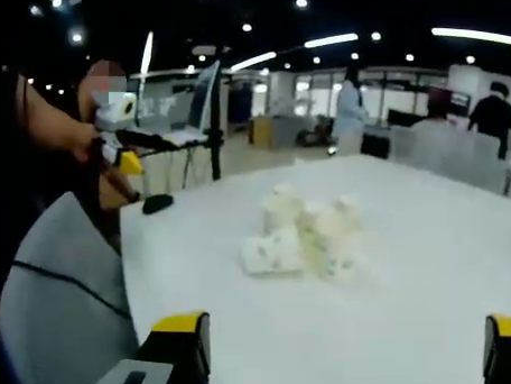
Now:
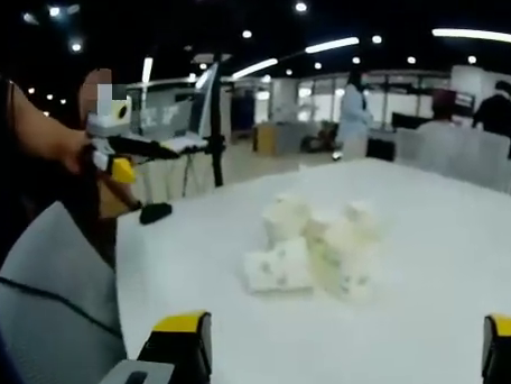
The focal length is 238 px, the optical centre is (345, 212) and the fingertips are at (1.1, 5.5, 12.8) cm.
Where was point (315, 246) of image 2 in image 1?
[306, 234]
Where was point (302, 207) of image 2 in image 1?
[296, 200]
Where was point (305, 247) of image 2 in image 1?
[297, 235]
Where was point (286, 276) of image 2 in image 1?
[279, 260]
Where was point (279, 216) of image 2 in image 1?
[276, 206]
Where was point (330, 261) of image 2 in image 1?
[320, 247]
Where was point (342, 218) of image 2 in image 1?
[330, 208]
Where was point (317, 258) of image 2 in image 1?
[308, 245]
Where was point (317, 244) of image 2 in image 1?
[307, 233]
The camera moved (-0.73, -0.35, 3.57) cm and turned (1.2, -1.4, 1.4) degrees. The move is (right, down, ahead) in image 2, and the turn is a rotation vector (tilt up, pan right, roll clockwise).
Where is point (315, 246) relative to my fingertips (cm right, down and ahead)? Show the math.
Same point in image 1: (306, 234)
Lens distortion: small
With the camera's turn undone = (306, 234) rotated by (-1.2, 1.4, -1.4) degrees = (312, 240)
Shift in y = 240 − 246 = -6 px, too small to triangulate
Estimated depth ≈ 33.0 cm
Right of the camera = (x − centre x) × depth / focal length = (315 − 345) × 33.0 / 238 = -4.2 cm
Down from the camera = (y − centre y) × depth / focal length = (246 − 212) × 33.0 / 238 = 4.7 cm
Offset = (right, down, depth) − fingertips = (-4.2, 4.7, 33.0) − (1.1, 5.5, 12.8) = (-5.3, -0.8, 20.2) cm
Is that point where the fingertips would close? no
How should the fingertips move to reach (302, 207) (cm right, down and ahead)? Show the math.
Same point in image 1: (296, 200)
Lens distortion: small
With the camera's turn undone = (296, 200) rotated by (-1.2, 1.4, -1.4) degrees = (302, 206)
Shift in y = 206 − 207 = -1 px, too small to triangulate
Estimated depth ≈ 36.7 cm
Right of the camera = (x − centre x) × depth / focal length = (302 − 345) × 36.7 / 238 = -6.6 cm
Down from the camera = (y − centre y) × depth / focal length = (207 − 212) × 36.7 / 238 = -0.8 cm
Offset = (right, down, depth) − fingertips = (-6.6, -0.8, 36.7) − (1.1, 5.5, 12.8) = (-7.7, -6.3, 23.9) cm
Is that point where the fingertips would close? no
